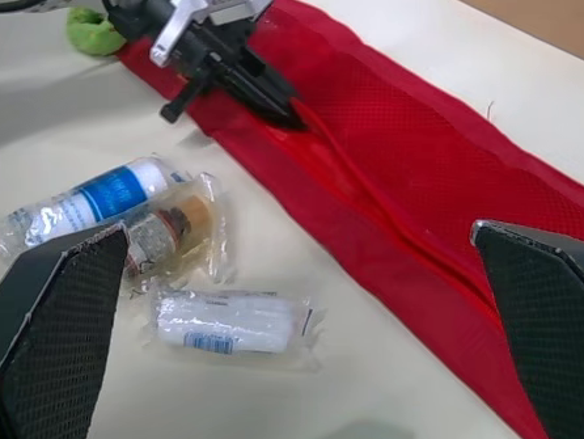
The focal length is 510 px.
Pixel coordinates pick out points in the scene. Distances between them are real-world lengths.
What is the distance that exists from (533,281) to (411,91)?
0.34 m

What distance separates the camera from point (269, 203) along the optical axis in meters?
0.33

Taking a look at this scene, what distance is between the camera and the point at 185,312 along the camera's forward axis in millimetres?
263

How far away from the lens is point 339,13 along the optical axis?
0.48 metres

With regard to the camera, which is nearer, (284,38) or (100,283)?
(100,283)

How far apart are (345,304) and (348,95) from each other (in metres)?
0.18

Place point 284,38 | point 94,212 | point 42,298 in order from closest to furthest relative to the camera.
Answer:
point 42,298, point 94,212, point 284,38

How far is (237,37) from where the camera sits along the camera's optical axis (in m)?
0.33

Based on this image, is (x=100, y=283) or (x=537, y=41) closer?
(x=100, y=283)

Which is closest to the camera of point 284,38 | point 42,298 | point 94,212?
point 42,298

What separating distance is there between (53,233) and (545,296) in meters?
0.25

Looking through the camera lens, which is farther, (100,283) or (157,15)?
(157,15)

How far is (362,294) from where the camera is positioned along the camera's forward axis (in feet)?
0.94

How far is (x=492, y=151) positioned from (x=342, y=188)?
0.12 m

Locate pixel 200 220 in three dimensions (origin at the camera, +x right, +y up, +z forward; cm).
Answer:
(-5.4, -0.1, 29.7)

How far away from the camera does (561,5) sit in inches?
17.80

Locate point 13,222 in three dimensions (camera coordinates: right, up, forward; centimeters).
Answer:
(-16.1, -0.1, 28.1)

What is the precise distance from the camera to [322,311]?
27.8 centimetres

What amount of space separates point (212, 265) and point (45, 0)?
0.20m

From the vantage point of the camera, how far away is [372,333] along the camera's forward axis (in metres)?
0.27

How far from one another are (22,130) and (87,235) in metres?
0.32

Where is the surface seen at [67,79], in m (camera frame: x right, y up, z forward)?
(-0.180, 0.113, 0.393)

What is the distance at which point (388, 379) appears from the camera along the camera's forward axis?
0.26 metres
